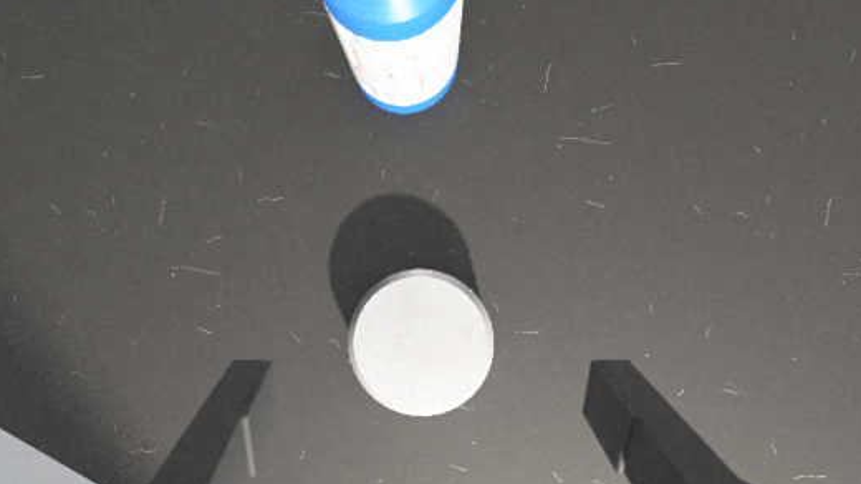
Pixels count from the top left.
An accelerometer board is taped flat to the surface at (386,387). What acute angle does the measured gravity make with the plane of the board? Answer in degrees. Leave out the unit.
89
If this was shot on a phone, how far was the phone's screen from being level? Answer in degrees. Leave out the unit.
4
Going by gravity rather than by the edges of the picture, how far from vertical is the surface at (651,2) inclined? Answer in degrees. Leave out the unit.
90
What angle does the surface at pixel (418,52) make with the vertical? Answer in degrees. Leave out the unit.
0
